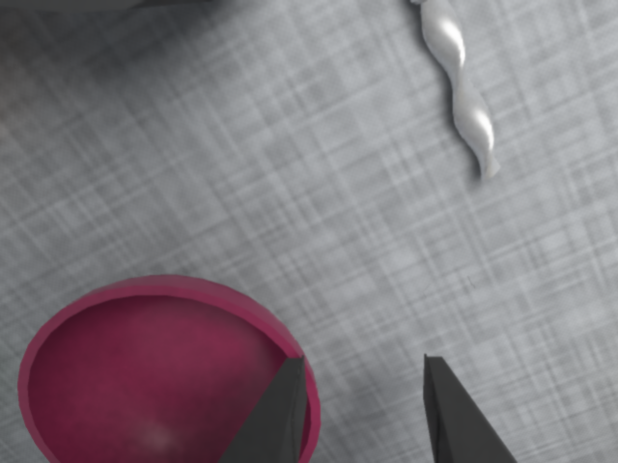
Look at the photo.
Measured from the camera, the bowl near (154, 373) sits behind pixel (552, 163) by 3.6cm.
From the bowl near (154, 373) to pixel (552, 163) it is 15.2cm.
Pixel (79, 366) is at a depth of 18.7cm.
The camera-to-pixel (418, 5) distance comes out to 14.6cm.
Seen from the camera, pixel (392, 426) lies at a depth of 20.7cm.
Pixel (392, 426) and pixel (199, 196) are 11.4cm apart.
